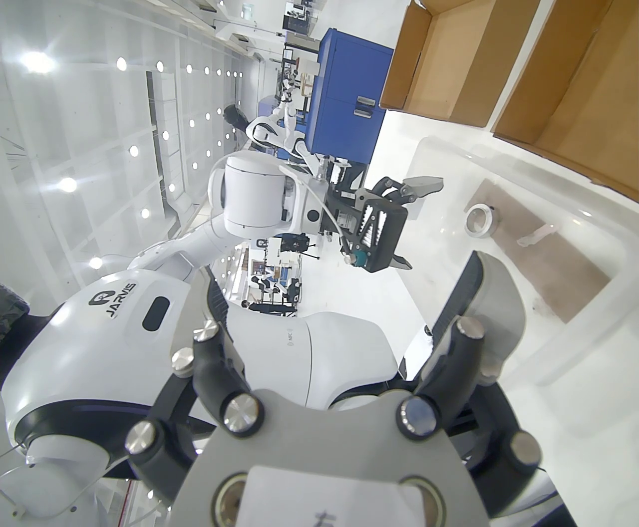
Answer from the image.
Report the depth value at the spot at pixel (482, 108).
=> 0.348 m
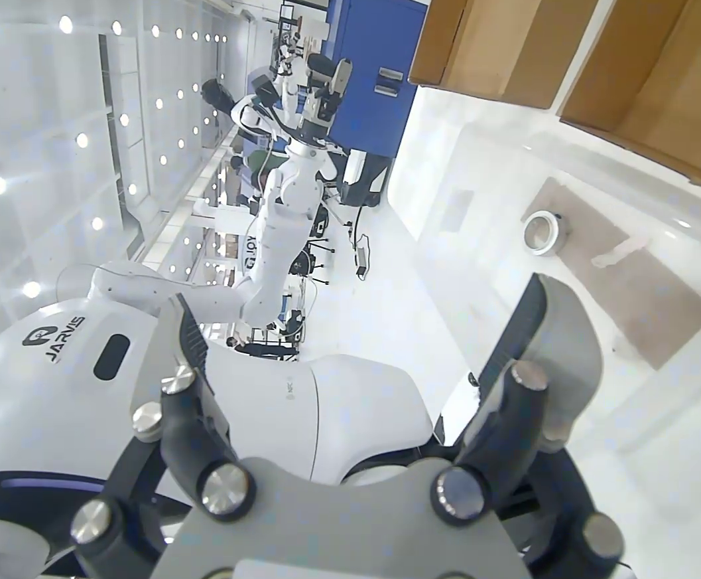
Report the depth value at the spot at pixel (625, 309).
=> 0.277 m
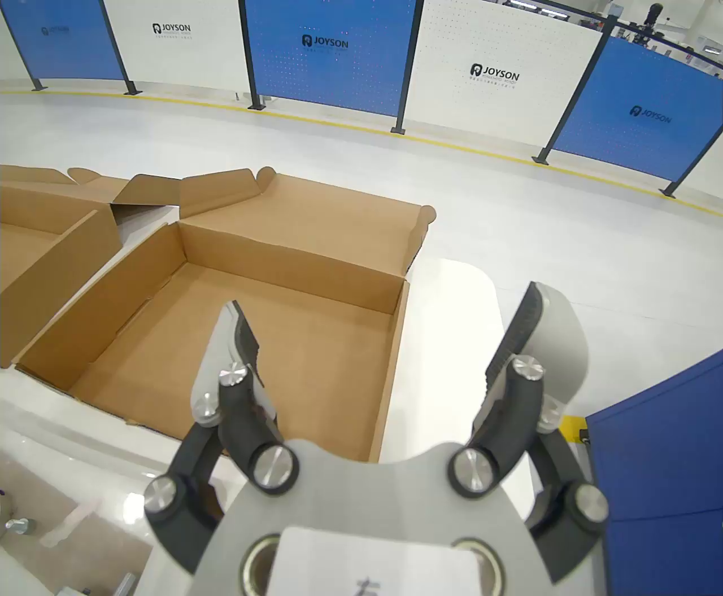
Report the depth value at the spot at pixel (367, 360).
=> 0.319 m
